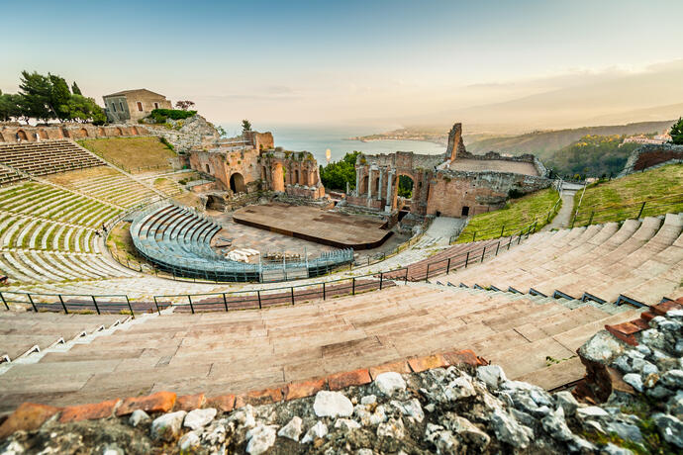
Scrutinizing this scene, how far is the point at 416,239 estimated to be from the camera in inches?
745

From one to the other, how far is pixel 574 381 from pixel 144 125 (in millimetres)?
53838

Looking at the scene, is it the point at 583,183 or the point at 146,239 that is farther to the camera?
the point at 583,183

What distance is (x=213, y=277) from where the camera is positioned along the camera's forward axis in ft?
47.5

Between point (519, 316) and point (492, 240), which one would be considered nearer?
point (519, 316)

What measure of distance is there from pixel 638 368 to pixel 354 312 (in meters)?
4.59

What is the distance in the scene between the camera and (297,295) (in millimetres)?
8414

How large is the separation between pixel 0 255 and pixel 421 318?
18890 millimetres

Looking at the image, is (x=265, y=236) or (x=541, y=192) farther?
(x=265, y=236)

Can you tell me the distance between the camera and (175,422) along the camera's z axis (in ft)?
8.21

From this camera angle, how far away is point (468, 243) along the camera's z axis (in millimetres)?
14039

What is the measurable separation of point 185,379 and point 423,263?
10415 mm

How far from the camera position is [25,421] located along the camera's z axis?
228 cm

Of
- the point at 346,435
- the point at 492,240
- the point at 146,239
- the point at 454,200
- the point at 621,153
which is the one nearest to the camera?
the point at 346,435

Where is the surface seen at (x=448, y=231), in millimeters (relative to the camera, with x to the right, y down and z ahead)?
(7713, 320, 19156)

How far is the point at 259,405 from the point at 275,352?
1829 millimetres

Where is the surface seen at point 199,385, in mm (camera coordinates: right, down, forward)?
(-2044, 2272, 3838)

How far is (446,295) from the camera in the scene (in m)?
7.51

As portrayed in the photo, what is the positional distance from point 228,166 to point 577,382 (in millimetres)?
31684

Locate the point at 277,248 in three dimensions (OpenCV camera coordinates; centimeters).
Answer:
(-495, 165, 2067)

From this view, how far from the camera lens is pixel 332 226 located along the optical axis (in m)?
23.6

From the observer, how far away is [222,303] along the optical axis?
25.3 ft

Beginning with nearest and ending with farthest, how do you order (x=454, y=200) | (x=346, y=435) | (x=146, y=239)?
(x=346, y=435)
(x=146, y=239)
(x=454, y=200)
